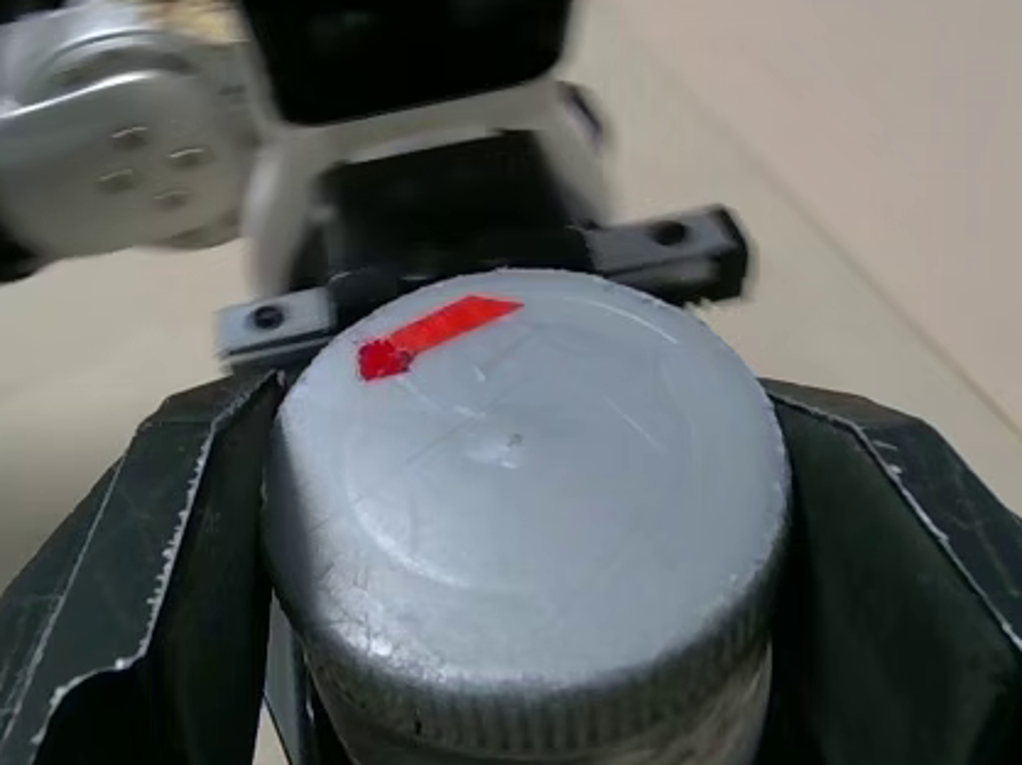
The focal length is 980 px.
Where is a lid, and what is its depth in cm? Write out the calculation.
Position in the image: (525, 498)
Edge pixels: (268, 513), (785, 513)
Size in the image = 785 - 268 = 517 px
True size ~ 4.3 cm
Depth = focal length * true size / size in the image = 980 * 4.3 / 517 = 8.2 cm
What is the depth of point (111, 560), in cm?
6.4
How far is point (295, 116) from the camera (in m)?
0.125
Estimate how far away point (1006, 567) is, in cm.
6.2
